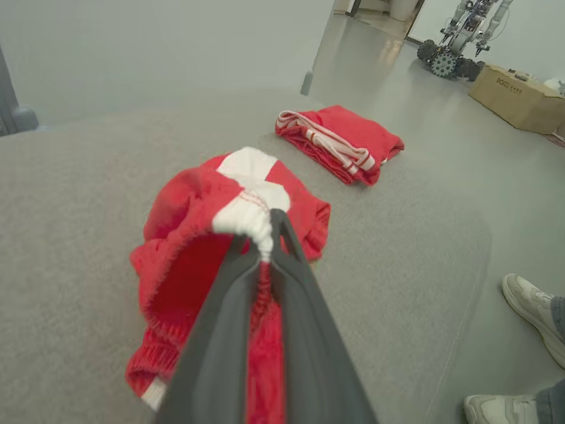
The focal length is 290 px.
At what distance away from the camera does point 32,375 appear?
0.146 m

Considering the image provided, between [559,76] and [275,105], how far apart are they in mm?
2995

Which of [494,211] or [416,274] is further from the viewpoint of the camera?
[494,211]

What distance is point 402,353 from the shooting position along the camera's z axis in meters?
0.254

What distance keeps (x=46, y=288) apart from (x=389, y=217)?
1.134 feet

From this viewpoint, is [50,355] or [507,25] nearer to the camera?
[50,355]

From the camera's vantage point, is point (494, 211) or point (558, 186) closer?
point (494, 211)

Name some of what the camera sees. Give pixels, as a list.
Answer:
- garment (191, 235)

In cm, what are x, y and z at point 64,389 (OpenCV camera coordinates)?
(-12.2, 10.0, 14.8)

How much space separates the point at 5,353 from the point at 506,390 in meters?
0.861

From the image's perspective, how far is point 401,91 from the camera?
2066 millimetres

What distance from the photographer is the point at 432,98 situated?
7.054 ft

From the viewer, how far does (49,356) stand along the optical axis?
15.5 cm

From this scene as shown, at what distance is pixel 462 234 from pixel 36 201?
1.596 feet

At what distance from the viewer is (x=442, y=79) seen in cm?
264.9

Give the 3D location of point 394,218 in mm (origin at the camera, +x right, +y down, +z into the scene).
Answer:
(137, 8, 367)

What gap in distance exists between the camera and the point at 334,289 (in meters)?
0.264

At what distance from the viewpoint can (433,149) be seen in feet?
4.858
